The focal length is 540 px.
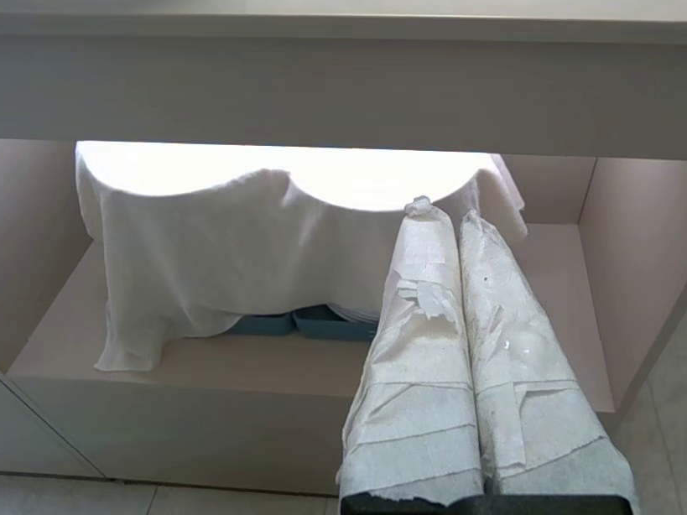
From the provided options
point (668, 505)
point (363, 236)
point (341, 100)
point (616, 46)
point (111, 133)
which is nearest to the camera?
point (616, 46)

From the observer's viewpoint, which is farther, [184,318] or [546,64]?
[184,318]

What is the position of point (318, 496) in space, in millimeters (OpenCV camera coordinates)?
(-46, 454, 1030)

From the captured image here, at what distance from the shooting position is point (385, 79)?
0.374 m

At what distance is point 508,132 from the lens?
0.392m

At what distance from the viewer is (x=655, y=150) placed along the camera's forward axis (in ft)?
1.264

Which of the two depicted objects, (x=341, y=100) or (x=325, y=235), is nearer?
(x=341, y=100)

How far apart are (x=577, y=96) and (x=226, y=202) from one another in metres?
0.416

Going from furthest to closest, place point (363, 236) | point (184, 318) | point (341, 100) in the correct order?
point (184, 318), point (363, 236), point (341, 100)

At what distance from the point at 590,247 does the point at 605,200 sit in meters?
0.096

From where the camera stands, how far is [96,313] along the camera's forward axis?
85.7 centimetres

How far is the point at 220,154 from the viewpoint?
0.673 metres

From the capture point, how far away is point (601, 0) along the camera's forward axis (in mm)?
332

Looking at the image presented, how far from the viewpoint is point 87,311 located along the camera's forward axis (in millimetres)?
861

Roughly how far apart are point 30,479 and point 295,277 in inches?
32.01

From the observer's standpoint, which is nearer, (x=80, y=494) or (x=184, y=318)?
(x=184, y=318)

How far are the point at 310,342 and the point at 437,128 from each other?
1.486 feet

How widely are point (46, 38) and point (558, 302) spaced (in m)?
0.688

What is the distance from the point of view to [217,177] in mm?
653

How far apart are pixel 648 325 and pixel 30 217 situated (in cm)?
83.9

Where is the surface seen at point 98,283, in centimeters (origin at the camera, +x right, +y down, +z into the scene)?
(-37.9, 4.2, 89.6)

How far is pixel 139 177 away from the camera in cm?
67.0

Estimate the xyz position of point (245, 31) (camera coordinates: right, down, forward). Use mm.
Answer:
(-62, -145, 360)
